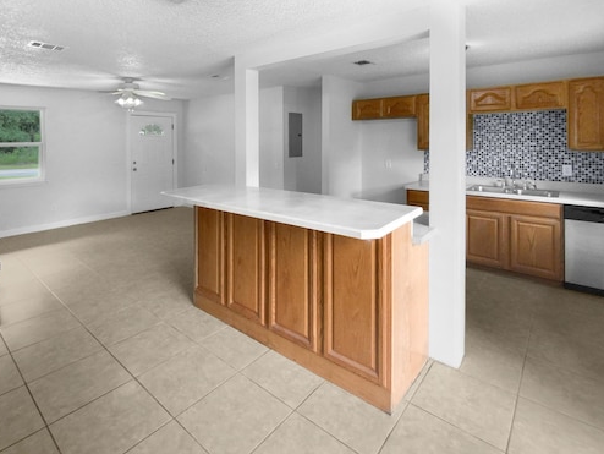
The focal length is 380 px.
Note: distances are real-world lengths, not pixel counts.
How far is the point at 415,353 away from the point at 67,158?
621cm

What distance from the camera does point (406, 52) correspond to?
3746 mm

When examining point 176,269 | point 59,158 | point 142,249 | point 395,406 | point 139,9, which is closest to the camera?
point 395,406

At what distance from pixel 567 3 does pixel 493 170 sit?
90.5 inches

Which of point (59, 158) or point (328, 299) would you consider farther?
point (59, 158)

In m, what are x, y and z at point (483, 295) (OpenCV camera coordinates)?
(1.64, 0.62, 3.51)

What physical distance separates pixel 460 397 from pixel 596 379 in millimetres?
859

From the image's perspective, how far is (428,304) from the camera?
246 cm

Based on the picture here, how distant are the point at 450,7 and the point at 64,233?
5.96 metres

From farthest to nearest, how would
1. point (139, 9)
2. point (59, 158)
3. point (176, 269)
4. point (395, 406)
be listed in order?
point (59, 158) → point (176, 269) → point (139, 9) → point (395, 406)

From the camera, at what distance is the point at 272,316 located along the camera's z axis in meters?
2.53

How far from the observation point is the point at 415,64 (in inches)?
168

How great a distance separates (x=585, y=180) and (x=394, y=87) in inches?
97.3

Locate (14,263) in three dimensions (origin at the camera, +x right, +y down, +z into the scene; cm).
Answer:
(-340, 43, 429)

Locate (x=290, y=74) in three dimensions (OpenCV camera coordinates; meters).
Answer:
(-0.16, -2.00, 4.90)

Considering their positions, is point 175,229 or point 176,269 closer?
point 176,269

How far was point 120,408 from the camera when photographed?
1977 mm

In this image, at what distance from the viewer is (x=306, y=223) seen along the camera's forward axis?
6.03 feet

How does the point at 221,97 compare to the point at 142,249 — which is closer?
the point at 142,249

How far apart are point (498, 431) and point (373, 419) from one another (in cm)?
58

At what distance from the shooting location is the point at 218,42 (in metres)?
3.22

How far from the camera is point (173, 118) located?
7608mm

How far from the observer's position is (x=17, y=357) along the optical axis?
2415 millimetres
